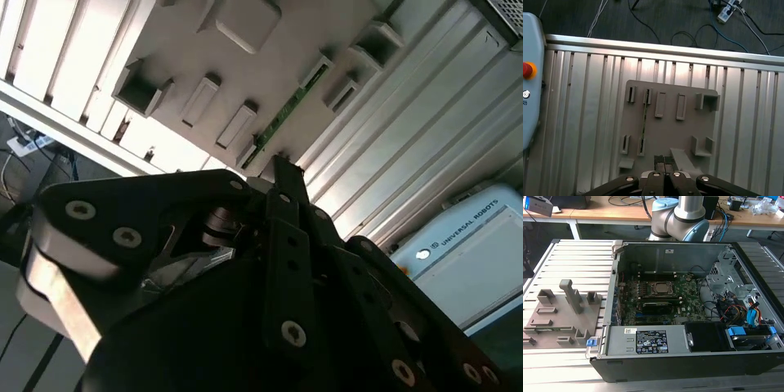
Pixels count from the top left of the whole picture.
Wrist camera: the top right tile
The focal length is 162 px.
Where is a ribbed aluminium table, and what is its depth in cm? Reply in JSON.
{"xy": [584, 123], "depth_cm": 37.0}
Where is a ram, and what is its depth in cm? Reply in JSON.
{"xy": [644, 118], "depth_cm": 35.3}
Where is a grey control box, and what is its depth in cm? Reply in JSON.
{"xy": [529, 81], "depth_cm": 33.3}
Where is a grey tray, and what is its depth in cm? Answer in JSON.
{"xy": [686, 135], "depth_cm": 36.0}
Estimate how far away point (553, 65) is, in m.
0.377
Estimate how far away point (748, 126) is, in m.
0.367
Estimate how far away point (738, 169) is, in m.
0.364
